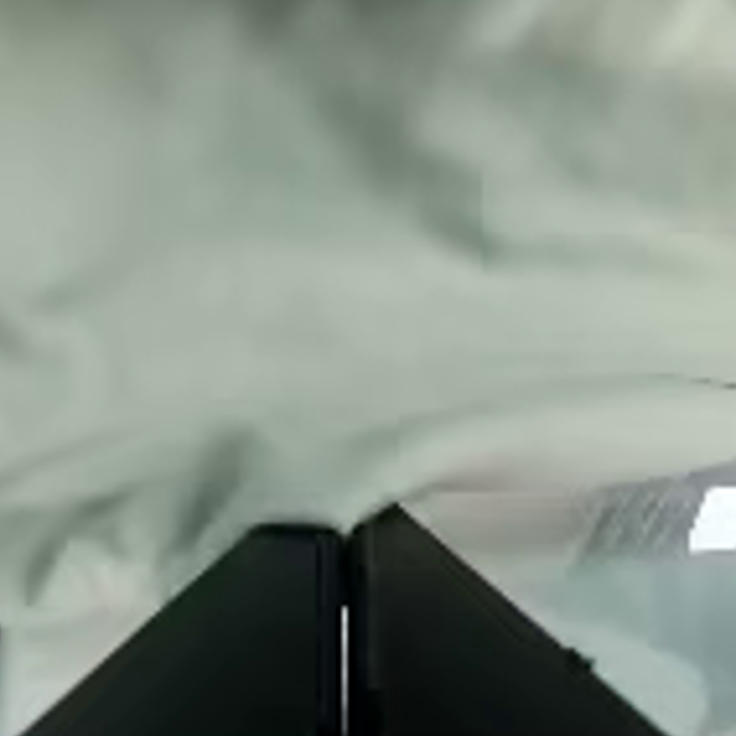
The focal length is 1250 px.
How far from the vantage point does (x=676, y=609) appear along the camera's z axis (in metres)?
0.44

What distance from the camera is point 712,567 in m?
0.44

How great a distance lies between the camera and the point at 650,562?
41.4 centimetres

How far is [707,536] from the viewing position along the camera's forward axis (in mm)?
429
